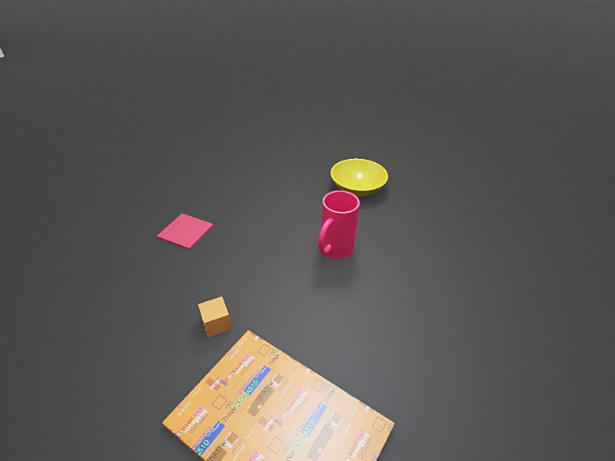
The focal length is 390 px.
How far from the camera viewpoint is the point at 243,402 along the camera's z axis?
53.1cm

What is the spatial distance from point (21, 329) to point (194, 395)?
0.321 metres

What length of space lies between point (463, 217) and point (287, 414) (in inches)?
22.16

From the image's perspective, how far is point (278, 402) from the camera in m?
0.531

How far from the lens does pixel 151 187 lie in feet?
3.014

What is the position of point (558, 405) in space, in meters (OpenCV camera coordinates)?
(0.349, 0.243, 0.546)

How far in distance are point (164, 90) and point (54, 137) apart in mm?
395

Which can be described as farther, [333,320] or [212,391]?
[333,320]

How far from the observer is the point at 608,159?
1.038 meters

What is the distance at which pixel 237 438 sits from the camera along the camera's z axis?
49.7 centimetres

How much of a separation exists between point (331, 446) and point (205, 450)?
0.157 meters

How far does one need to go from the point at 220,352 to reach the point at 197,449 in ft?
0.467

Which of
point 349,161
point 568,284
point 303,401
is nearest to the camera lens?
point 303,401

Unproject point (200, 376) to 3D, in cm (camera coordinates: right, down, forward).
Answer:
(-15.6, 21.3, 57.0)

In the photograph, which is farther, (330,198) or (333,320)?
(330,198)

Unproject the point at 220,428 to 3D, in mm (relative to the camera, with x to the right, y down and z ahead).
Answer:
(-112, 255, 506)

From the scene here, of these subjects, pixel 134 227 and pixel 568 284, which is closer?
pixel 568 284

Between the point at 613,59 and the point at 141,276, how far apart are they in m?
1.992

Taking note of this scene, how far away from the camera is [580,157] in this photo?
1.045 m

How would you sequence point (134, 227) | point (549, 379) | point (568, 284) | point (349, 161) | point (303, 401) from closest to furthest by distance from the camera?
point (303, 401)
point (549, 379)
point (568, 284)
point (134, 227)
point (349, 161)

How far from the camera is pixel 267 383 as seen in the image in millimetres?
551

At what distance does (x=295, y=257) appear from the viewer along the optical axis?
2.469ft

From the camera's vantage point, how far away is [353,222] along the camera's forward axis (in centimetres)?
70.2
